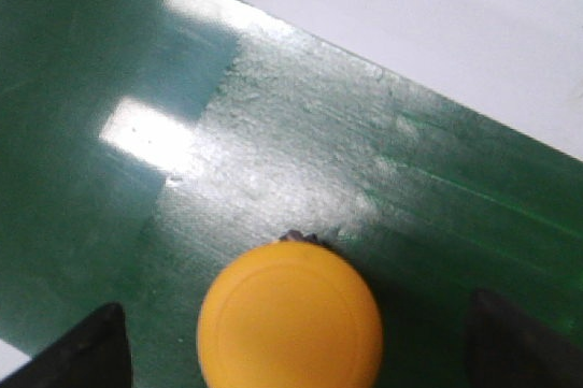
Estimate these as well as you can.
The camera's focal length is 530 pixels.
How long is a straight line from the fingertips to the yellow cap seen at [290, 340] in centimeters? -> 0.8 cm
